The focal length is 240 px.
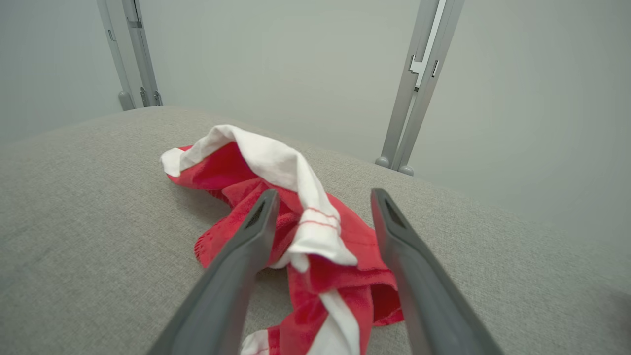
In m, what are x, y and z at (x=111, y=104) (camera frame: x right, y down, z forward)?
(-0.793, -0.283, 0.921)

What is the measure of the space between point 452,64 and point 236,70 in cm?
63.0

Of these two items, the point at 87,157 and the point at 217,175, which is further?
the point at 87,157

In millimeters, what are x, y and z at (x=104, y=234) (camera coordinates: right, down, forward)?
(-194, 53, 218)

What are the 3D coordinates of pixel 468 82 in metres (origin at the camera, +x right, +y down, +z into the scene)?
(0.327, -0.201, 0.512)

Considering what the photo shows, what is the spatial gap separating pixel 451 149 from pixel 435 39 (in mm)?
252

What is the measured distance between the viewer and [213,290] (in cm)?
6.6

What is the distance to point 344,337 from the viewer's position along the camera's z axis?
96 millimetres

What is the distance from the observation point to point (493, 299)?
0.638 feet

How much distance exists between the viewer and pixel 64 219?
0.751ft

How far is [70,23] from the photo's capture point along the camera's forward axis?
0.730 m

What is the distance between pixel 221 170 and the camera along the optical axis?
0.603 ft

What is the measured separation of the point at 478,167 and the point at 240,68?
74.4 cm

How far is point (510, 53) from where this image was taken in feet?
1.499

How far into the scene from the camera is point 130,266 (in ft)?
0.637

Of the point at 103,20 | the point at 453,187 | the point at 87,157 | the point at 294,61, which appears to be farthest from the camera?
the point at 103,20

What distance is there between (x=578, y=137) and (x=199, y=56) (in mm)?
1056

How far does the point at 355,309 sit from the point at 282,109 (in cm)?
73.9

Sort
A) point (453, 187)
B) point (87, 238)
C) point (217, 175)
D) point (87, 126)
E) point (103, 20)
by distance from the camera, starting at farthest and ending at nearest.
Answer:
point (103, 20) → point (453, 187) → point (87, 126) → point (87, 238) → point (217, 175)

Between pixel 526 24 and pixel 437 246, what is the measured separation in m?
0.482

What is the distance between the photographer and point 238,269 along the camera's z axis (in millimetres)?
74

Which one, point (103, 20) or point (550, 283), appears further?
point (103, 20)

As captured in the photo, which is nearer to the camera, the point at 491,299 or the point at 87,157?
the point at 491,299
